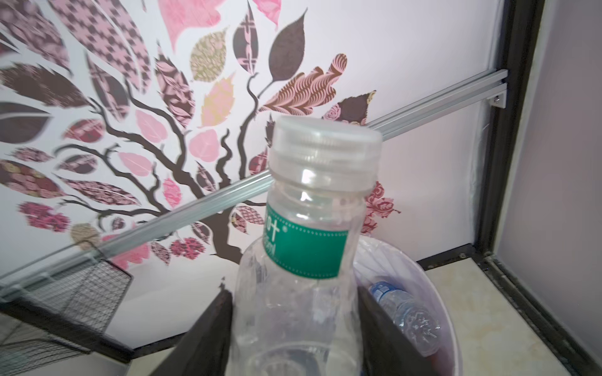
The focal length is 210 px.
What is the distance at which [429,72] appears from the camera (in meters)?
0.355

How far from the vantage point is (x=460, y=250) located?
584 millimetres

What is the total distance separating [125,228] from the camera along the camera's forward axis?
486 mm

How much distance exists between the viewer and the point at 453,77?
0.363m

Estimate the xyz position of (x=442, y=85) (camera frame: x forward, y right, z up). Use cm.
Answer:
(36.9, 26.4, 15.3)

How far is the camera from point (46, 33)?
11.27 inches

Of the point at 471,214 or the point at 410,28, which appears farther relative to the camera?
the point at 471,214

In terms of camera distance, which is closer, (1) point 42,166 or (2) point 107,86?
(2) point 107,86

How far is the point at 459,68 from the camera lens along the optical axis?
35.6 centimetres

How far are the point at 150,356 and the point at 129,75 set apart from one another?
83.3 cm

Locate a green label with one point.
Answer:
(309,248)

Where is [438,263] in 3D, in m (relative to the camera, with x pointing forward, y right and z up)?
(0.579, 0.401, -0.219)

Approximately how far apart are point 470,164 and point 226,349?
58.6 centimetres

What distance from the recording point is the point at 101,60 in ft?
1.013

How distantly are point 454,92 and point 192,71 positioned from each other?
1.388ft

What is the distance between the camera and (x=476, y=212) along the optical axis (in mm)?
530

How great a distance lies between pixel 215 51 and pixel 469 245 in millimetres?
751
